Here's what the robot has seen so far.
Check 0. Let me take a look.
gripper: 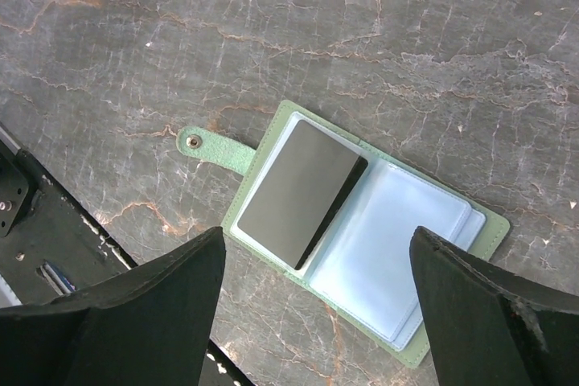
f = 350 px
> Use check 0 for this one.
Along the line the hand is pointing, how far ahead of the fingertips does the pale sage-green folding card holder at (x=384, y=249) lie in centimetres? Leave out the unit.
2.5
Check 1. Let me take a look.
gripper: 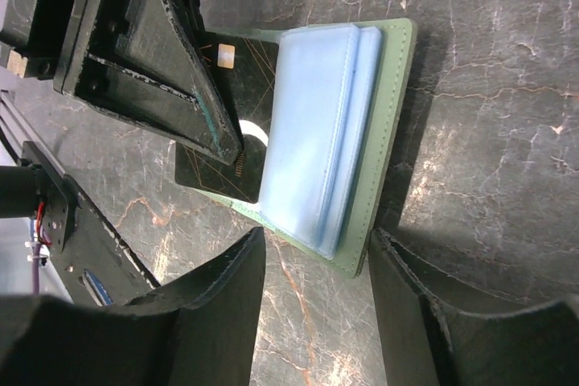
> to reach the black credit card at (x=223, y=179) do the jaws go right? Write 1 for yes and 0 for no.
0
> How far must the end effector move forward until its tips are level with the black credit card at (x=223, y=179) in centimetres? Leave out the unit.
4.7
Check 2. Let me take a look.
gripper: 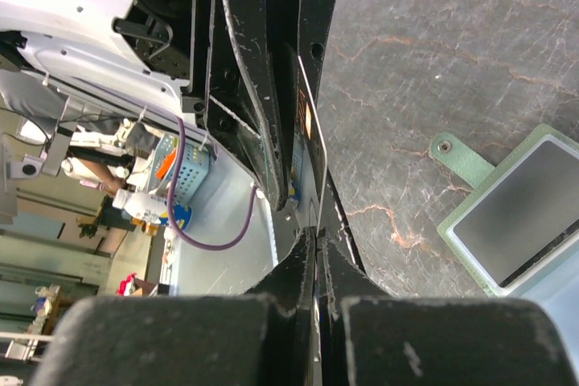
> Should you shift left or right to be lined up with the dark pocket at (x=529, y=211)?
right
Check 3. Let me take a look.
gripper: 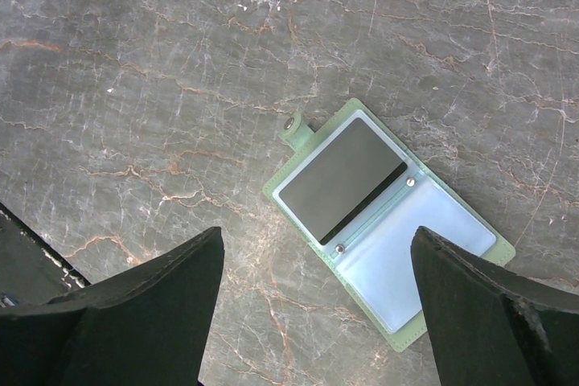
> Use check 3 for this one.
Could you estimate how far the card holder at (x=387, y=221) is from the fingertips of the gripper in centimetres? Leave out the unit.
11.0
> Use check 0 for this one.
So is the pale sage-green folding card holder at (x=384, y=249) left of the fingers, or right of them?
right
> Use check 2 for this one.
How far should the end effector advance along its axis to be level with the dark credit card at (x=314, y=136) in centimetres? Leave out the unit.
3.6
